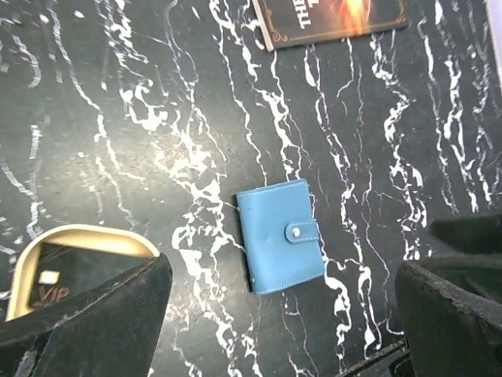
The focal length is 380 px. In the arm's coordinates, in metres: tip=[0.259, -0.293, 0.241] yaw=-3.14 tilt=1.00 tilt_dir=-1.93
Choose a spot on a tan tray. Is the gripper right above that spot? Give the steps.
Tan tray: at (84, 236)
Where the gripper would land: (165, 247)
Error right in the image ~ -0.067 m
Error up in the image ~ 0.010 m
Image right, in the arm's axes = (cos(yaw), sin(yaw)) = (cos(-3.14), sin(-3.14)) = (-1.000, -0.002)
Image up, in the arm's axes = (-sin(yaw), cos(yaw)) = (0.002, -1.000)
Move = error right * image right + error up * image up = -0.067 * (-1.000, -0.002) + 0.010 * (0.002, -1.000) = (0.067, -0.010) m
Goal = tip + move = (0.259, -0.293) + (0.067, -0.010) = (0.326, -0.303) m
Length of the move = sqrt(0.067**2 + (-0.010)**2) = 0.068 m
Lined up (within 0.02 m)? 0.068 >= 0.02, so no
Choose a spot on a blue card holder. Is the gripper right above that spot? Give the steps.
Blue card holder: at (278, 225)
Where the gripper would land: (165, 247)
Error right in the image ~ 0.106 m
Error up in the image ~ 0.022 m
Image right, in the arm's axes = (cos(yaw), sin(yaw)) = (cos(-3.14), sin(-3.14)) = (-1.000, -0.002)
Image up, in the arm's axes = (-sin(yaw), cos(yaw)) = (0.002, -1.000)
Move = error right * image right + error up * image up = 0.106 * (-1.000, -0.002) + 0.022 * (0.002, -1.000) = (-0.106, -0.022) m
Goal = tip + move = (0.259, -0.293) + (-0.106, -0.022) = (0.153, -0.315) m
Length of the move = sqrt((-0.106)**2 + (-0.022)**2) = 0.108 m
Lined up (within 0.02 m)? 0.108 >= 0.02, so no
